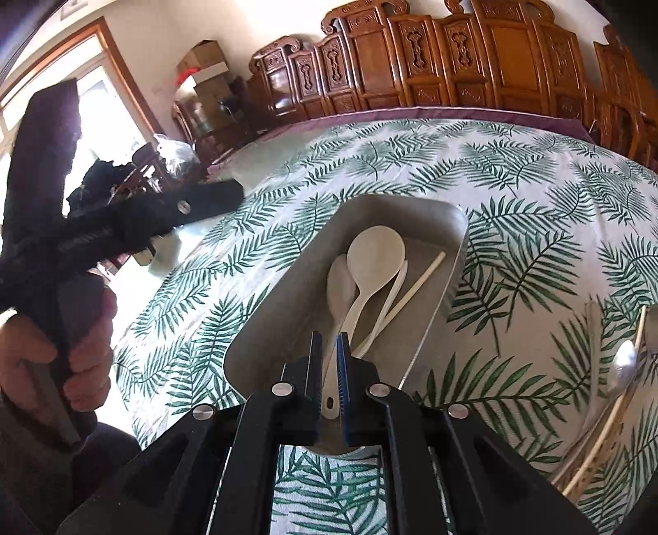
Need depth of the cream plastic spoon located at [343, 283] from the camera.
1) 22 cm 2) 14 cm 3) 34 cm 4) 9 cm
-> 1) 22 cm
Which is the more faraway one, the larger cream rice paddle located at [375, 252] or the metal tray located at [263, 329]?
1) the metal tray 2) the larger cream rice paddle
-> 2) the larger cream rice paddle
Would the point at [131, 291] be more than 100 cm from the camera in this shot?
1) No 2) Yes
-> 1) No
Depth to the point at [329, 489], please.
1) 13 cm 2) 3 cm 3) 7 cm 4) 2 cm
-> 1) 13 cm
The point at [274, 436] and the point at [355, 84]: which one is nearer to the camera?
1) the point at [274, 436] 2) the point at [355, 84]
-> 1) the point at [274, 436]
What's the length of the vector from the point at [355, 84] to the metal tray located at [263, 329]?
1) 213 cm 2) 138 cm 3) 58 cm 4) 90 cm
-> 2) 138 cm
